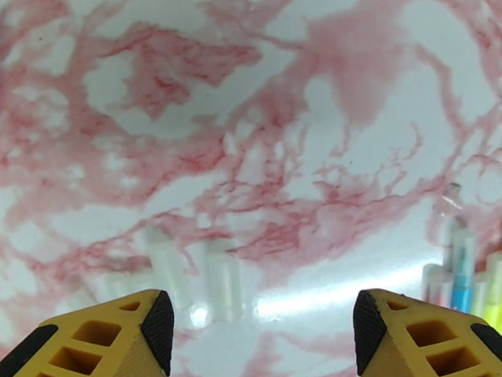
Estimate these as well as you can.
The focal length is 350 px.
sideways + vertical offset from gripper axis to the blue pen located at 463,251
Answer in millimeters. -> It's 115 millimeters to the right and 51 millimeters down in the gripper's frame.
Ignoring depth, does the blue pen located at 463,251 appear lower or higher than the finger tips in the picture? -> In the picture, the blue pen located at 463,251 appears higher than the finger tips.
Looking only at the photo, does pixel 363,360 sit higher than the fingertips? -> No.
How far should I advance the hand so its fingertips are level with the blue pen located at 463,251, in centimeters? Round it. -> Close to 6 centimeters.
